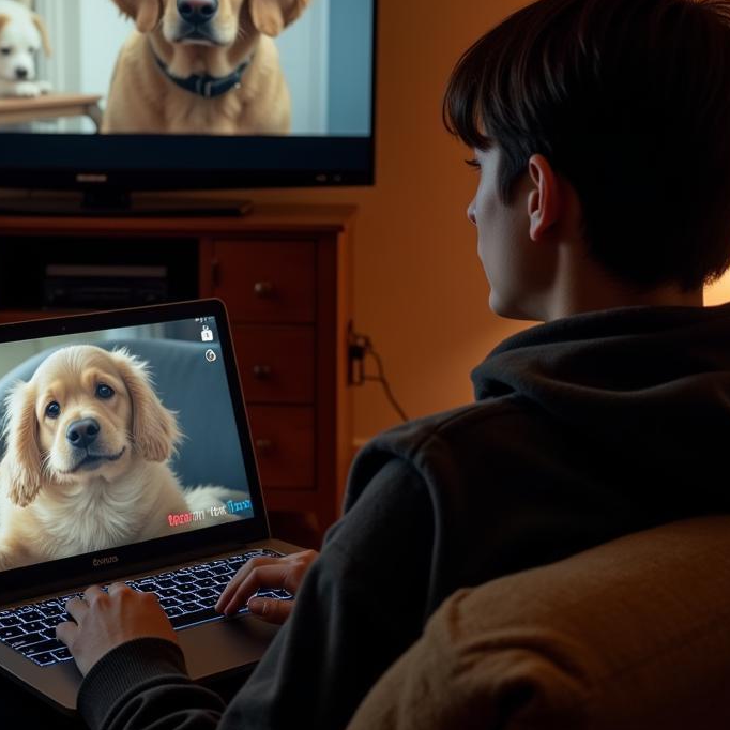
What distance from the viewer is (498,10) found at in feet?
11.4

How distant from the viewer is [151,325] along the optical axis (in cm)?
153

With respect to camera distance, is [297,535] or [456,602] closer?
[456,602]

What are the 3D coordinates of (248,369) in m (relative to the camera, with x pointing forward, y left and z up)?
(3.16, 0.27, -0.01)

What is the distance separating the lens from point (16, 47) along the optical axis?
3258mm

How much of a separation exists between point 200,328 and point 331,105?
5.87 feet

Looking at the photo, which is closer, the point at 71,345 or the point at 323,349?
the point at 71,345

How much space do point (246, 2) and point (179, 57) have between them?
0.68 feet

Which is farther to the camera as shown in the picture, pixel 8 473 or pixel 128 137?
pixel 128 137

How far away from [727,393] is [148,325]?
0.82m

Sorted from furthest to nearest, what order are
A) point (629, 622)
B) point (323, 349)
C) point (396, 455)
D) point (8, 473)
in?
point (323, 349) → point (8, 473) → point (396, 455) → point (629, 622)

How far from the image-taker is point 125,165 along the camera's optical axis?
130 inches

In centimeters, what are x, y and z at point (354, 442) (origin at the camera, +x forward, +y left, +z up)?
(370, 3, -21)

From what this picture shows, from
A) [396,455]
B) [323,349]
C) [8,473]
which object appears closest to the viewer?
[396,455]

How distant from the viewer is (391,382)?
12.1 feet

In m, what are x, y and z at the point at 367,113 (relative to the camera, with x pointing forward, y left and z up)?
(3.26, -0.01, 0.60)

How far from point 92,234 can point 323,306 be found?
1.86 feet

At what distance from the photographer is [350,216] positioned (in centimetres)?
330

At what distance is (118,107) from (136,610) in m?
2.33

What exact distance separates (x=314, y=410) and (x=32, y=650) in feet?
6.47

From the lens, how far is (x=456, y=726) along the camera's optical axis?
0.62 metres

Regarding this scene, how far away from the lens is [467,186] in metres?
3.57

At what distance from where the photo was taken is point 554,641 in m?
0.63
